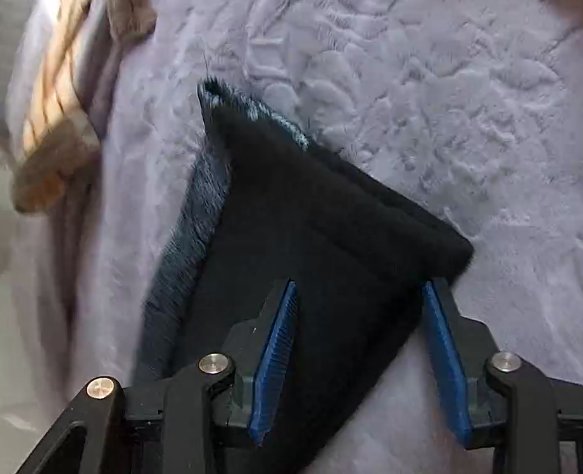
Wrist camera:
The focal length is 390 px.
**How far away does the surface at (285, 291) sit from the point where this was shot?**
4.9in or so.

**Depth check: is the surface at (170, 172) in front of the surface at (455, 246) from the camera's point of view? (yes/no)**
No

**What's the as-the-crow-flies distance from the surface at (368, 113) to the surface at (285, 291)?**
~3.0in

